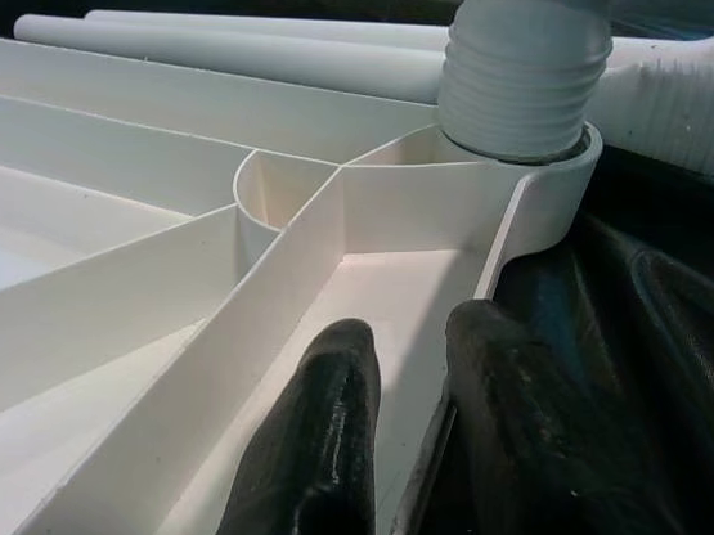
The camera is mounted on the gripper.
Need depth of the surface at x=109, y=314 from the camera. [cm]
about 14.1 cm
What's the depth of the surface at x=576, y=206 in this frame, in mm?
about 177 mm
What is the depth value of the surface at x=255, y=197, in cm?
about 17.9 cm
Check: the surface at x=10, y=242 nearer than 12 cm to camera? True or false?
false
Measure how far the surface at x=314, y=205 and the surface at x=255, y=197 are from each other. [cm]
about 3.3 cm
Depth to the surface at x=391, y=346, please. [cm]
about 14.6 cm
